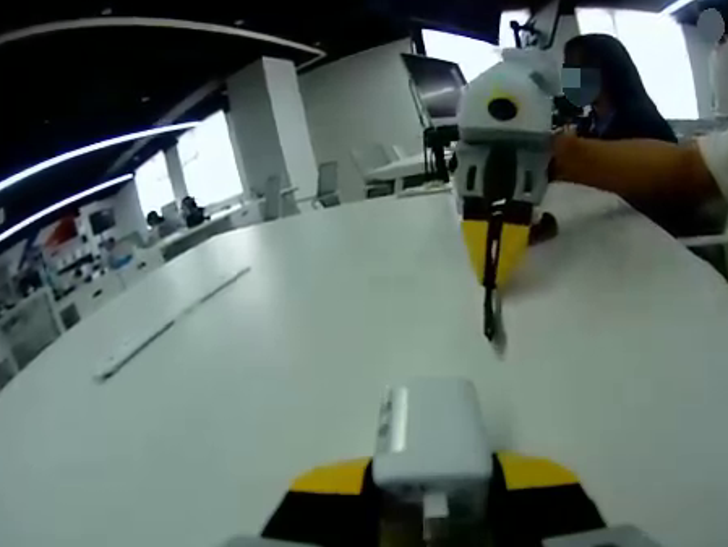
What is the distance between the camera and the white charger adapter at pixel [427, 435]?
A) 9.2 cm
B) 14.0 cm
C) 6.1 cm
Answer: A) 9.2 cm
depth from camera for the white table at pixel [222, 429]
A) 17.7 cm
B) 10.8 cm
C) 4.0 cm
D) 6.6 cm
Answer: A) 17.7 cm
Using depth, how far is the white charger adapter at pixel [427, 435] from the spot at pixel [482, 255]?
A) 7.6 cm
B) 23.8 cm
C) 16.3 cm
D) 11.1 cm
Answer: C) 16.3 cm
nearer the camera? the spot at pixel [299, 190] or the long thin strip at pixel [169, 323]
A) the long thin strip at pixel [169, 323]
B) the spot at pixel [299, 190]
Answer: A) the long thin strip at pixel [169, 323]
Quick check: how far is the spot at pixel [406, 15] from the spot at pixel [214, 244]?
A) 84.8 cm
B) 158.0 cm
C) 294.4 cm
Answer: A) 84.8 cm
